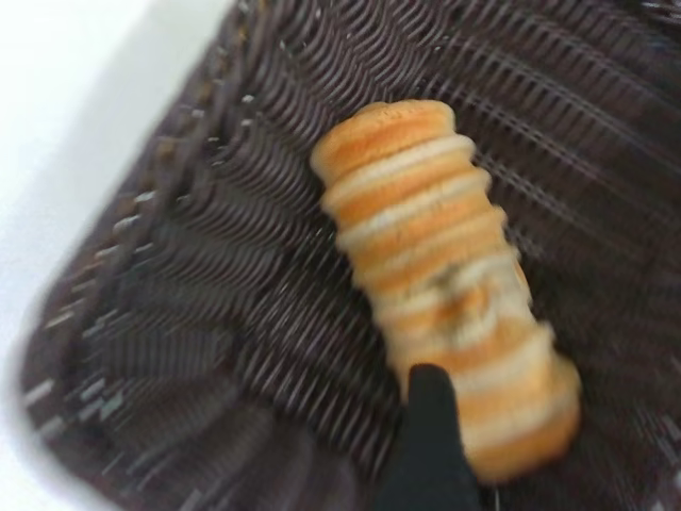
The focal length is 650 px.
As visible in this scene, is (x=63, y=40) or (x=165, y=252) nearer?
(x=165, y=252)

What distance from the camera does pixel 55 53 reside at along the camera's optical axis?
320mm

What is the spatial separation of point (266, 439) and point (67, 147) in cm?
16.8

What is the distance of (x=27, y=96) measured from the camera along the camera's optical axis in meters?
0.32

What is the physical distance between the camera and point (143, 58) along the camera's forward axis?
320 mm

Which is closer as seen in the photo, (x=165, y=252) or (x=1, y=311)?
(x=165, y=252)

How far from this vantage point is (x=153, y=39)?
0.32 meters

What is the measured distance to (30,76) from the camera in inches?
12.55

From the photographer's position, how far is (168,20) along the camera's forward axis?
0.32 meters

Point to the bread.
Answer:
(436, 267)

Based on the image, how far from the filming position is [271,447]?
0.28 metres

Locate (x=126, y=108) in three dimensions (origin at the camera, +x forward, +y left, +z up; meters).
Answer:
(0.318, 0.107, 0.075)

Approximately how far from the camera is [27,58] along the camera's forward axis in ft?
1.05

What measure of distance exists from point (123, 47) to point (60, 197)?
79mm

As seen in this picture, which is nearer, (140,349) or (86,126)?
(140,349)

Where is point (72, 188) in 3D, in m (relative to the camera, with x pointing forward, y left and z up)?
(0.314, 0.131, 0.036)

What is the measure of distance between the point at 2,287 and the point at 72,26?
131mm
